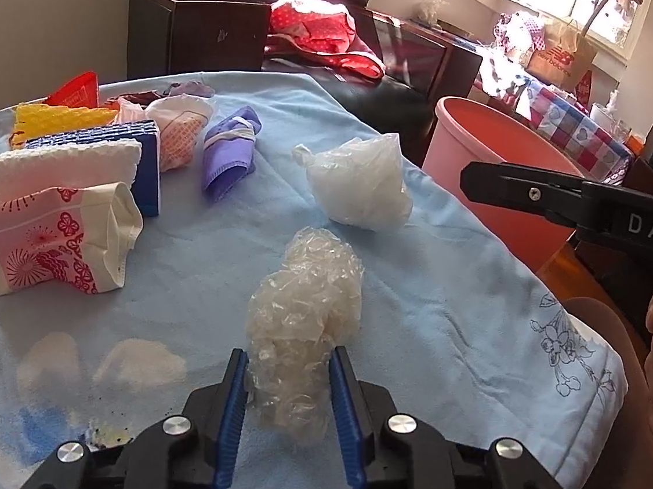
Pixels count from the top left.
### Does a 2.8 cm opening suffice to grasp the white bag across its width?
No

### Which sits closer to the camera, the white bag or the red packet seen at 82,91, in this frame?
The white bag

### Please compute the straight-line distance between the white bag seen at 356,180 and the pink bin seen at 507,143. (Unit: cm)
Roughly 36.8 cm

